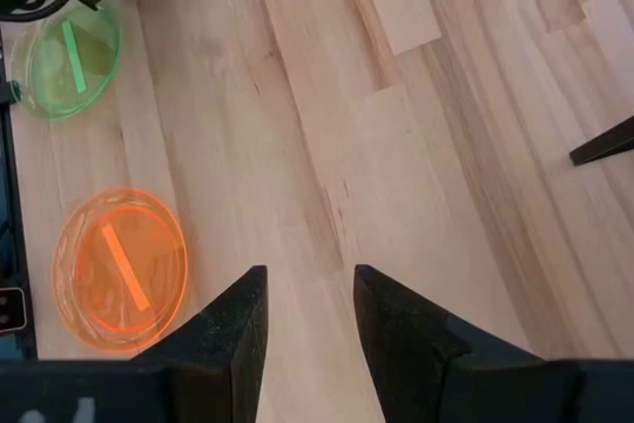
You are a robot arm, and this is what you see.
Looking down the gripper's axis, the fingertips are behind the orange plate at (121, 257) by 245mm.
From the hand's current position, the orange plate is to the left.
